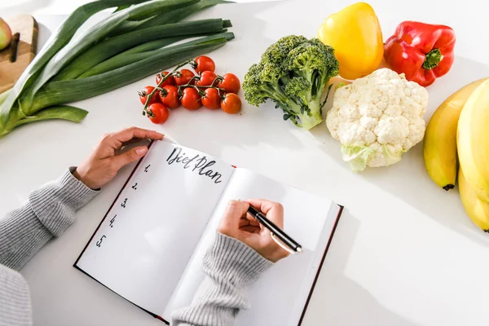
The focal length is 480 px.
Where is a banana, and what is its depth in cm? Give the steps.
Pixel: (445, 137)
Opposite edges: (434, 182), (460, 88)
Span in pixels = √((460 − 434)² + (182 − 88)²) = 98 px
Real span ≈ 13.8 cm
Distance from the camera = focal length × real span ÷ span in pixels = 480 × 13.8 ÷ 98 = 67.6 cm
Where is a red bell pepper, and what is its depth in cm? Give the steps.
Pixel: (420, 51)
Opposite edges: (384, 50), (452, 51)
Span in pixels = √((452 − 384)² + (51 − 50)²) = 68 px
Real span ≈ 10.6 cm
Distance from the camera = focal length × real span ÷ span in pixels = 480 × 10.6 ÷ 68 = 74.8 cm
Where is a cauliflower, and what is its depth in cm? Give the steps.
Pixel: (377, 118)
Opposite edges: (341, 151), (416, 83)
Span in pixels = √((416 − 341)² + (151 − 83)²) = 101 px
Real span ≈ 14.4 cm
Distance from the camera = focal length × real span ÷ span in pixels = 480 × 14.4 ÷ 101 = 68.4 cm
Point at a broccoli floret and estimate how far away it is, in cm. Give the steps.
Pixel: (292, 78)
Opposite edges: (255, 105), (332, 49)
Span in pixels = √((332 − 255)² + (105 − 49)²) = 95 px
Real span ≈ 14.0 cm
Distance from the camera = focal length × real span ÷ span in pixels = 480 × 14.0 ÷ 95 = 70.7 cm
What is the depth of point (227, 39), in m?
0.874
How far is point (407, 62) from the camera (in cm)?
73.9
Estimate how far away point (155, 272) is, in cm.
66.5
